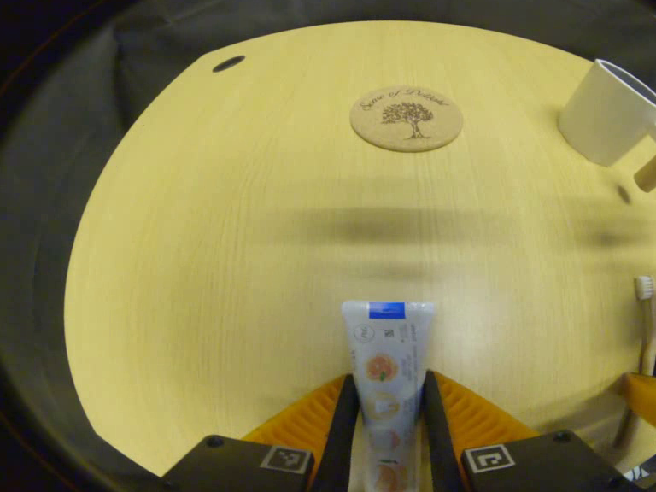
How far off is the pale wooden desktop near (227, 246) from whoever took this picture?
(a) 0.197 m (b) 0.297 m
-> a
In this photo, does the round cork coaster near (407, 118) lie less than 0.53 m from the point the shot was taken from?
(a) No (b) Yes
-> b
